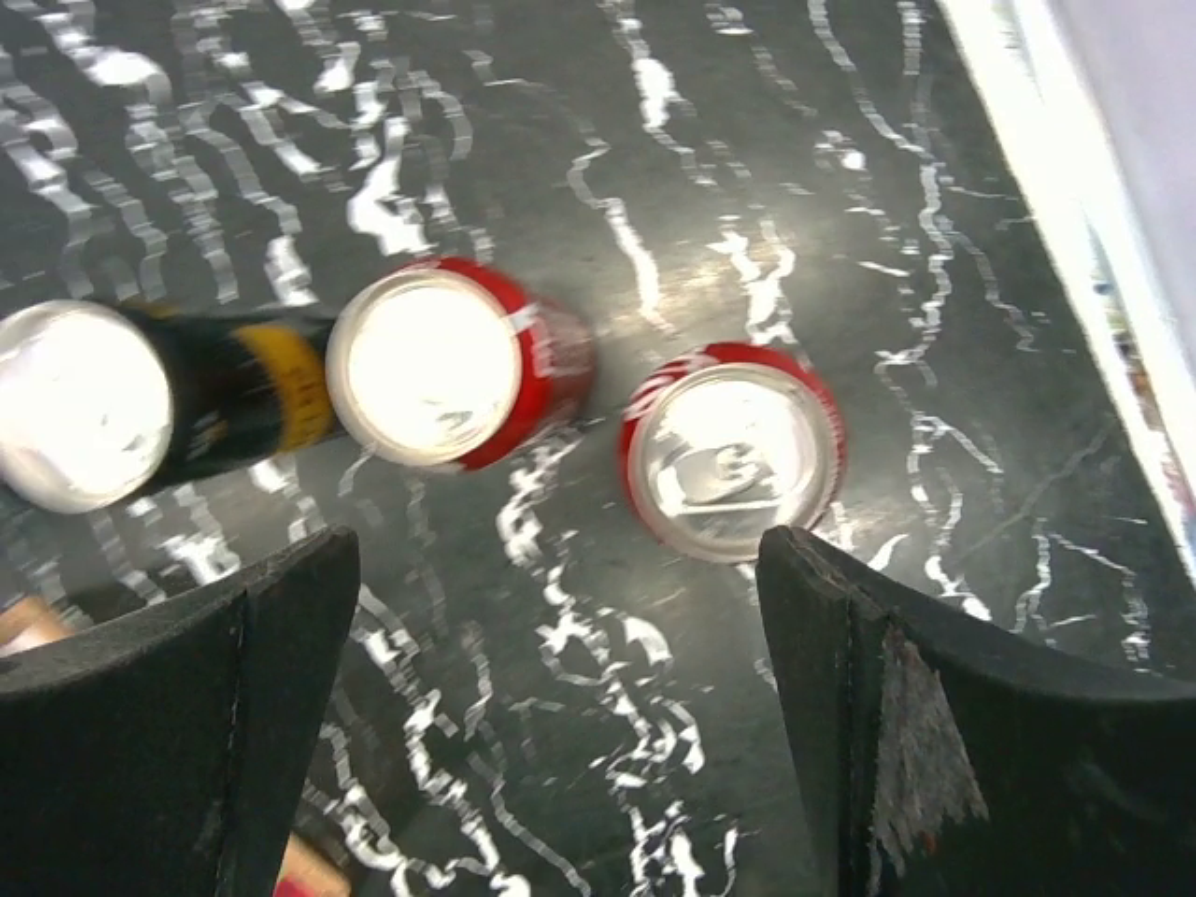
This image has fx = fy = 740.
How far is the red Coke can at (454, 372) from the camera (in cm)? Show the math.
True size ≈ 6.1 cm
Edge pixels: (408, 464), (503, 275)
Apparent size = sqrt((503 - 408)^2 + (464 - 275)^2) = 212 px
Depth = focal length * true size / apparent size = 740 * 6.1 / 212 = 21.3 cm
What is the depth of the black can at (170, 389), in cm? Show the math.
True size ≈ 4.8 cm
Edge pixels: (170, 309), (170, 484)
Apparent size = 484 - 309 = 175 px
Depth = focal length * true size / apparent size = 740 * 4.8 / 175 = 20.3 cm
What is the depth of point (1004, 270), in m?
0.286
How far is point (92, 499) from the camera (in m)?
0.191
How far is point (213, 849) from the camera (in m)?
0.090
